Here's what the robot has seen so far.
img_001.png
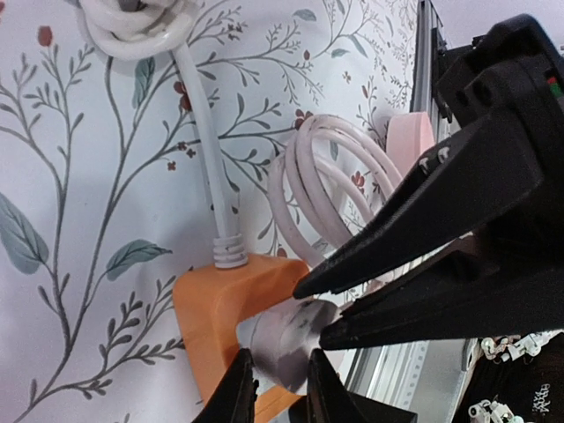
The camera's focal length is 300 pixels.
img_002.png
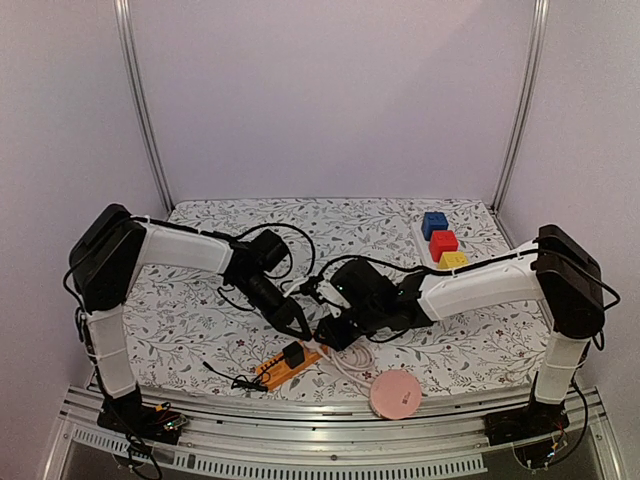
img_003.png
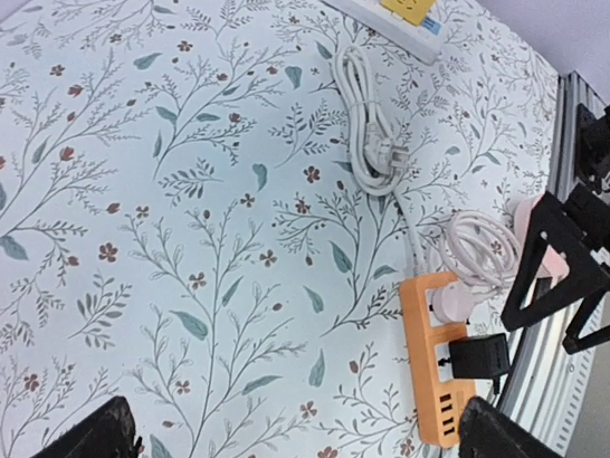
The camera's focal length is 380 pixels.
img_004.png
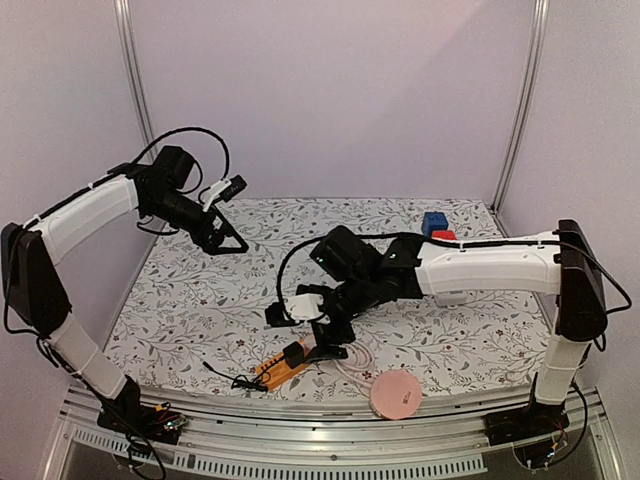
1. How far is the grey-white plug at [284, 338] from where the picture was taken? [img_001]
~88 millimetres
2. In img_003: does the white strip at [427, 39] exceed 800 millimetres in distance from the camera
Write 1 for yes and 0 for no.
0
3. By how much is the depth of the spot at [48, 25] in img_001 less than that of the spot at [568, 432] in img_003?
276 millimetres
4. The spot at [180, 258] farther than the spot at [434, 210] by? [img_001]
~49 millimetres
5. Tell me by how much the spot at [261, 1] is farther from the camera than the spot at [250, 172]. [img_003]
~79 millimetres
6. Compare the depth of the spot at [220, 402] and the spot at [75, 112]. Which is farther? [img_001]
The spot at [75, 112]
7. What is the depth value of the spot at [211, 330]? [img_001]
~91 millimetres
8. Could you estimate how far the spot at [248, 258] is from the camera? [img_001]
~115 millimetres
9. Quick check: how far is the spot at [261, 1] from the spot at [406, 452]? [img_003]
~529 millimetres
